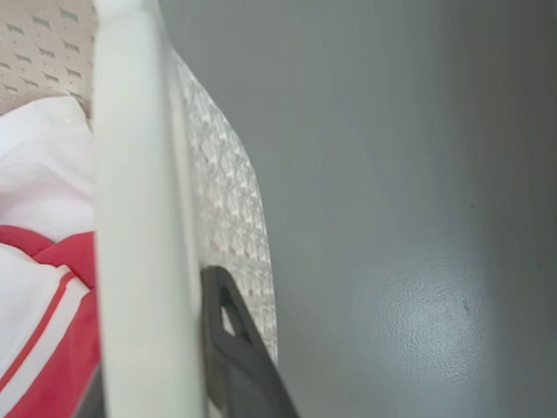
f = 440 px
ok so point (243, 125) and point (64, 280), which one is further away from the camera in this shot
Reply in plain English.

Of point (243, 125) and point (64, 280), the more remote from the camera is point (243, 125).

ok so point (345, 349) and point (263, 57), which one is further away from the camera in this shot
Reply in plain English.

Of point (345, 349) and point (263, 57), the more remote from the camera is point (263, 57).

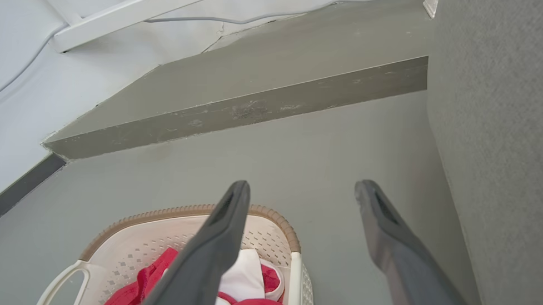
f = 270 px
ok so point (36, 163) and point (515, 158), which one is further away from the camera in this shot
Reply in plain English.

Of point (36, 163) and point (515, 158), the more remote from the camera is point (36, 163).

ok so point (542, 128) and point (483, 204), which one is further away from the camera in this shot
Reply in plain English.

Of point (542, 128) and point (483, 204), the more remote from the camera is point (483, 204).

